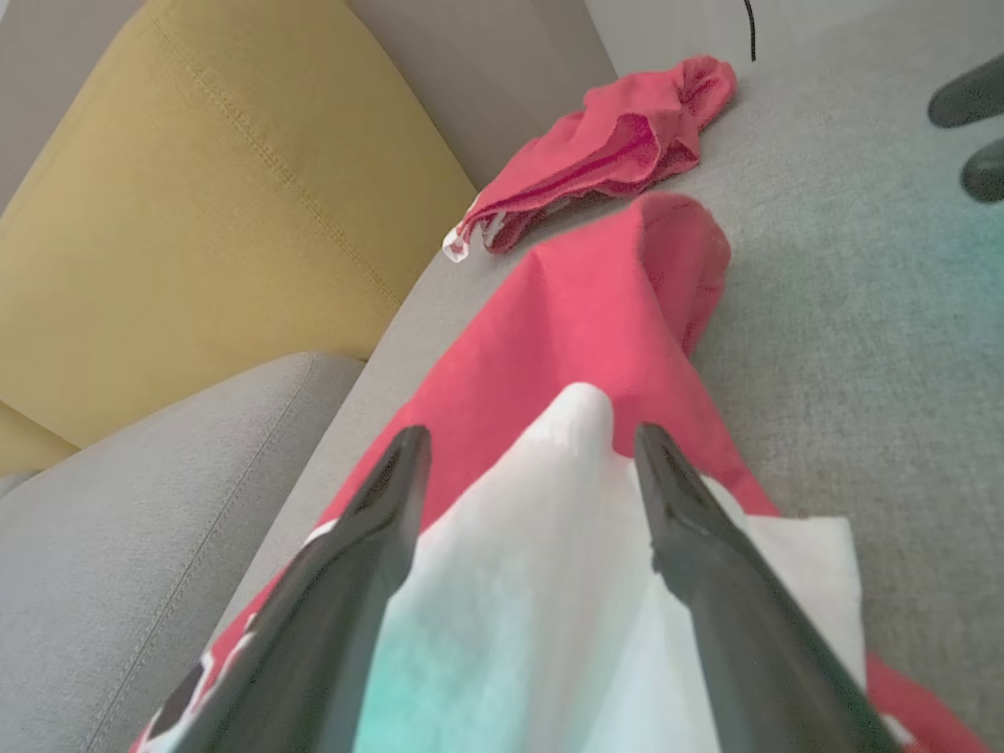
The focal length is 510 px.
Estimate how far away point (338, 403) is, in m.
0.529
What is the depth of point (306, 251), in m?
0.540
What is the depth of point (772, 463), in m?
0.132
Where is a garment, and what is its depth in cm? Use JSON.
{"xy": [620, 144], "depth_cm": 25.6}
